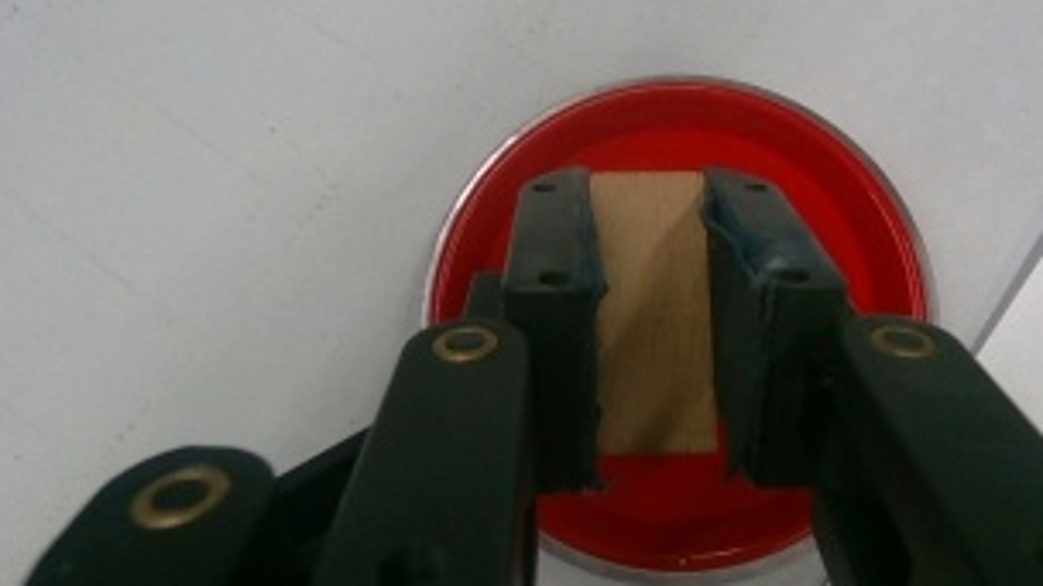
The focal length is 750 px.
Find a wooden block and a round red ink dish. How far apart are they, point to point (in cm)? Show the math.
Wooden block: at (657, 371), depth ≈ 9.4 cm
Round red ink dish: at (677, 522), depth ≈ 10.9 cm
Offset across the image ≈ 2.4 cm
Depth offset = 10.9 − 9.4 = 1.5 cm
Total distance = √(offset across the image² + depth offset²) = √(2.4² + 1.5²) = 2.8 cm
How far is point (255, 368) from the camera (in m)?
0.133
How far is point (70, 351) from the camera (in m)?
0.137
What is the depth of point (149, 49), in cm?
14.8
